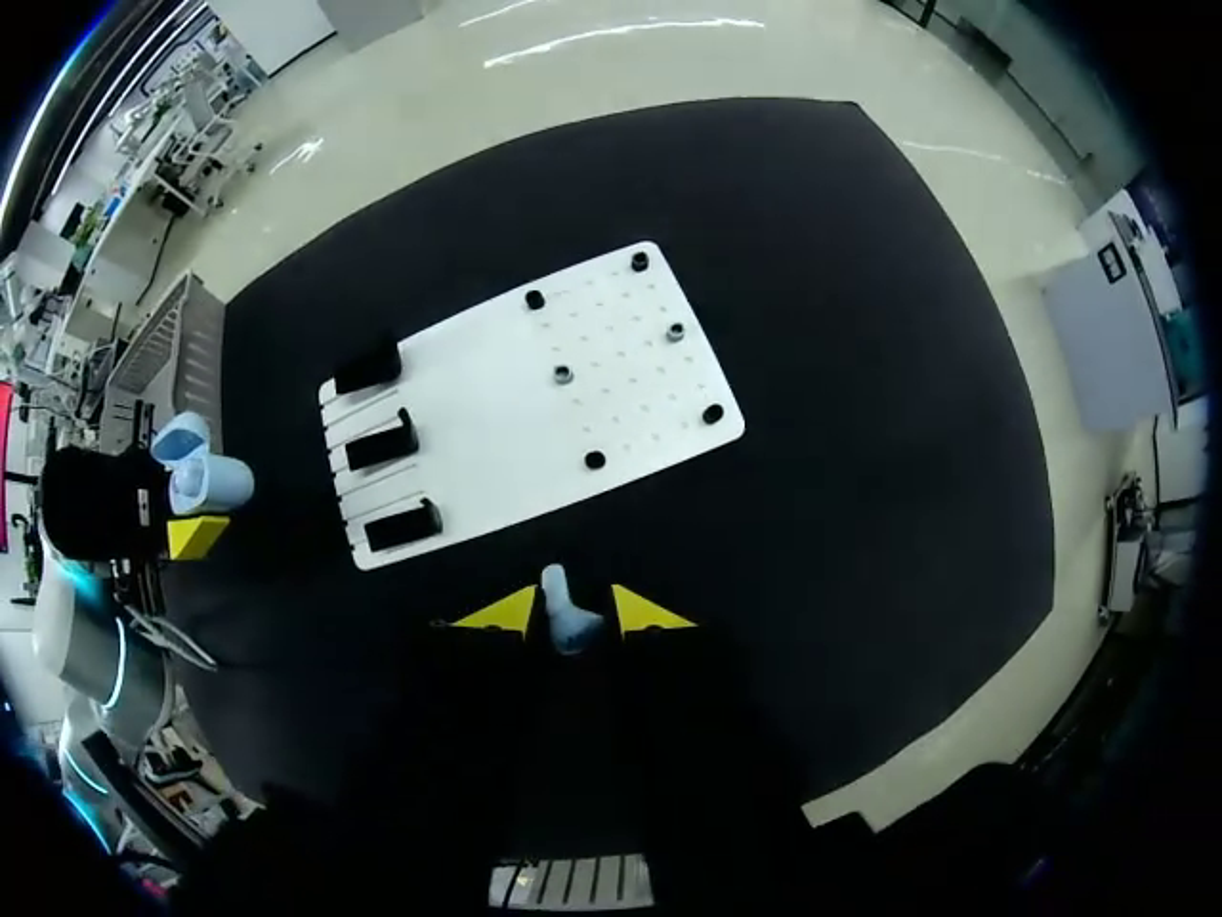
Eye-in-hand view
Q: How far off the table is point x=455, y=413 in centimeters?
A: 0.0
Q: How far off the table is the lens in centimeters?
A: 25.7
